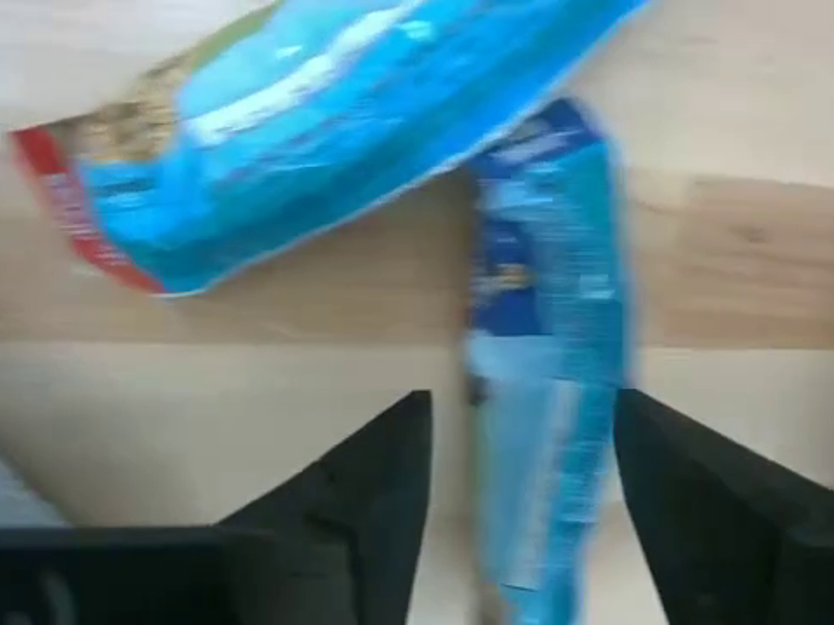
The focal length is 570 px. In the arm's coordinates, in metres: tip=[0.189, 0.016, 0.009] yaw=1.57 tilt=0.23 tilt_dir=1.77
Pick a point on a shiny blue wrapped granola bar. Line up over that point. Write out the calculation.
Shiny blue wrapped granola bar: at (548, 363)
Going straight down, the gripper lands at: (523, 406)
Offset right in the picture ≈ 0.005 m
Offset up in the picture ≈ 0.009 m
Picture right, in the arm's axes = (cos(yaw), sin(yaw)) = (cos(1.57), sin(1.57)) = (0.001, 1.000)
Picture up, in the arm's axes = (-sin(yaw), cos(yaw)) = (-1.000, 0.001)
Move = offset right × picture right + offset up × picture up = 0.005 × (0.001, 1.000) + 0.009 × (-1.000, 0.001) = (-0.009, 0.005) m
Goal = tip + move = (0.189, 0.016) + (-0.009, 0.005) = (0.180, 0.021) m
Distance to move = √((-0.009)² + 0.005²) = 0.010 m
Lined up before moving (within 0.02 m)? 0.010 < 0.02, so yes
